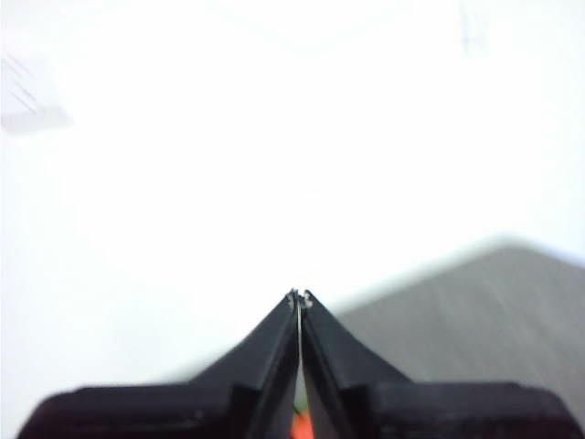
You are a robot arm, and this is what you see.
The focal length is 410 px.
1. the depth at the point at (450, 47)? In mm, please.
853mm
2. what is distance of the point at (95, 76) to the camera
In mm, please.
605mm
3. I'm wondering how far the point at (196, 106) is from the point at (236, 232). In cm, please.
23.6cm
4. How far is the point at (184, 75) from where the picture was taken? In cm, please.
65.8cm
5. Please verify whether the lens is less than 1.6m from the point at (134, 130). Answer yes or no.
yes
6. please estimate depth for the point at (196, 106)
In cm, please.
68.0cm
